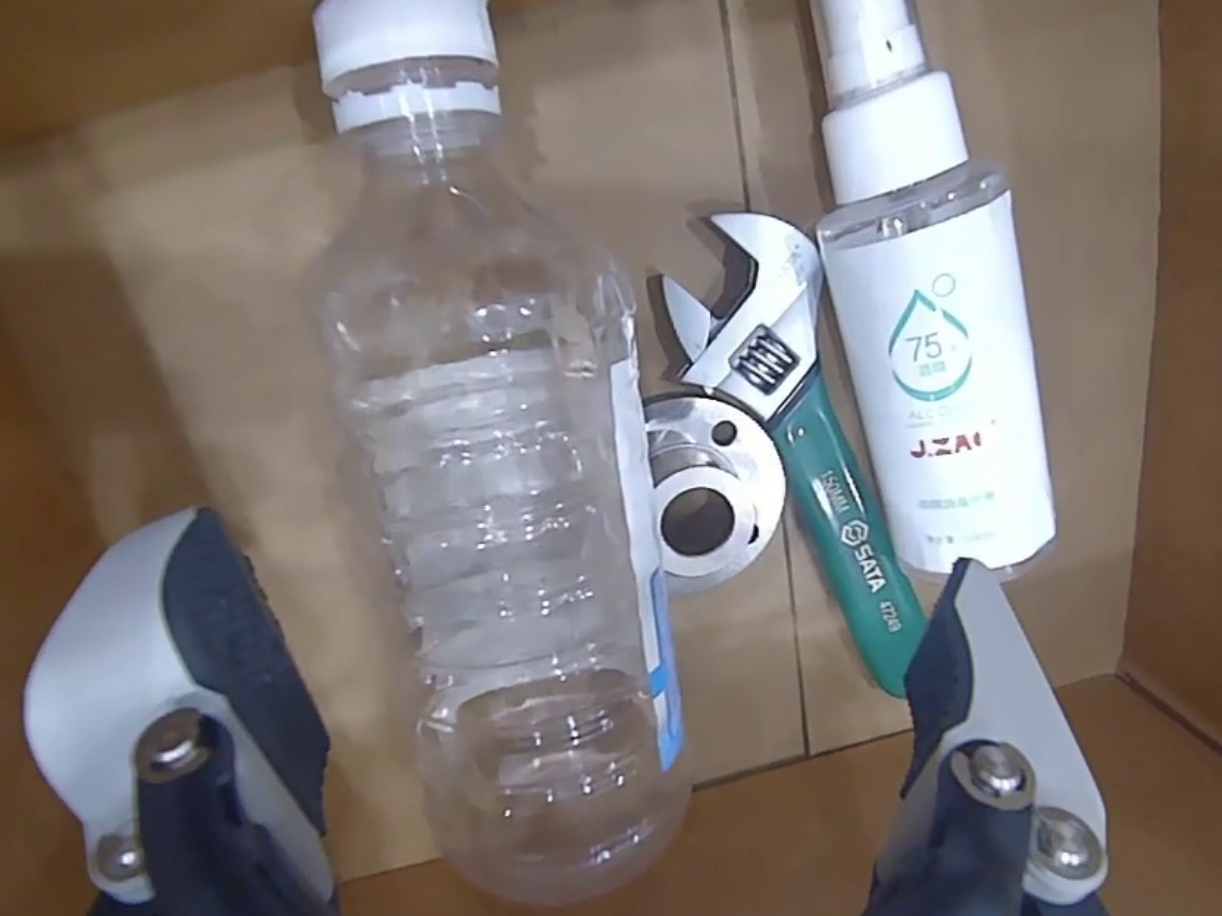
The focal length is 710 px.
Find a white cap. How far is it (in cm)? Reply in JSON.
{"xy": [380, 21], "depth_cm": 11.3}
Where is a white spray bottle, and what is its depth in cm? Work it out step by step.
Pixel: (915, 235)
Edge pixels: (824, 267), (1015, 240)
Span in pixels = sqrt((1015 - 824)^2 + (267 - 240)^2) = 193 px
Physical span: about 4.0 cm
Distance from the camera = focal length * physical span / span in pixels = 710 * 4.0 / 193 = 14.7 cm
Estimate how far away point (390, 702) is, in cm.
19.5
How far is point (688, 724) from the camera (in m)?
0.214
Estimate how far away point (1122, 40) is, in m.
0.155
